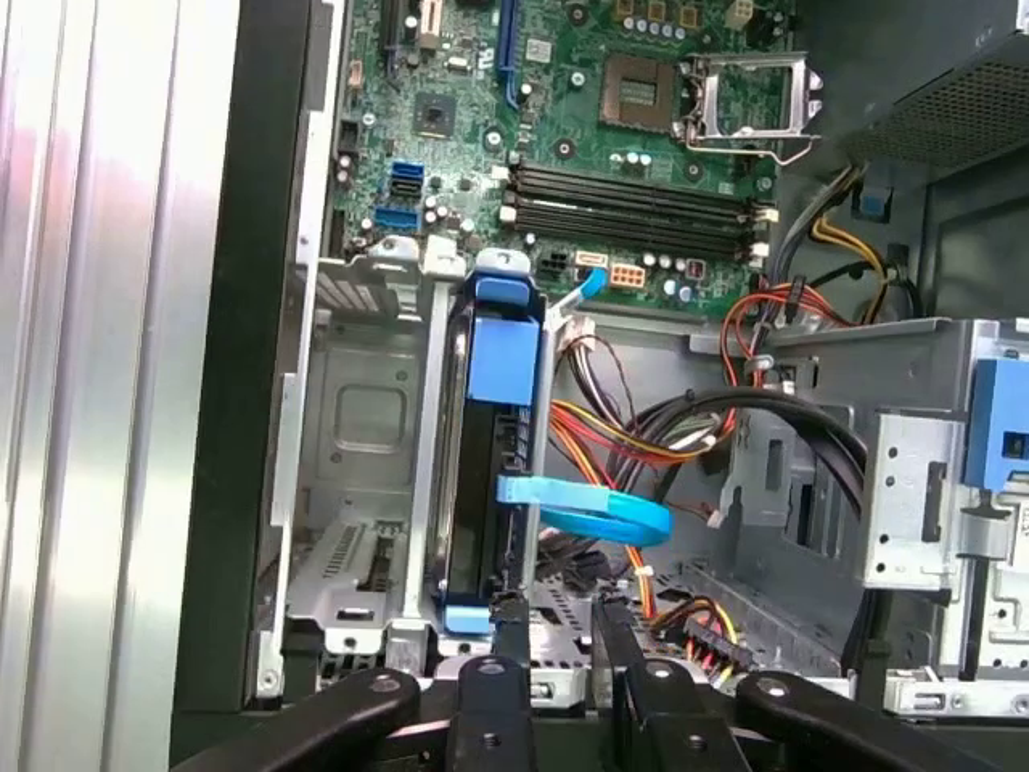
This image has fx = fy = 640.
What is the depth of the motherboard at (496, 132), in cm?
36.0
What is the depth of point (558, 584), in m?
0.310
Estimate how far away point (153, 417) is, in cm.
34.1
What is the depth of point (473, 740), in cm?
9.0
